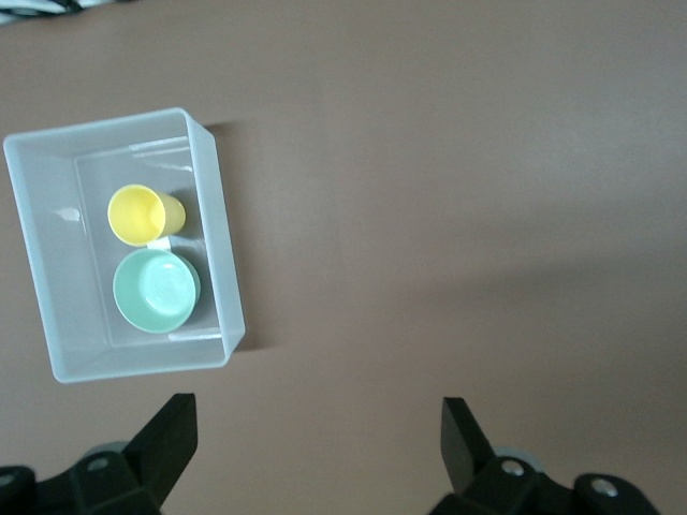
Estimate, in the real 3D scene, the distance from the yellow cup at [145, 212] to the mint-green bowl at [157, 291].
a. 51.4 centimetres
b. 12.0 centimetres
c. 24.8 centimetres
b
What is the distance between the camera and the spot at pixel [643, 458]?
a. 59.7 centimetres
b. 31.1 centimetres
a
Estimate the real-world distance between the spot at pixel [421, 101] and the spot at pixel [469, 101].
a. 3.5 centimetres
b. 6.5 centimetres
b
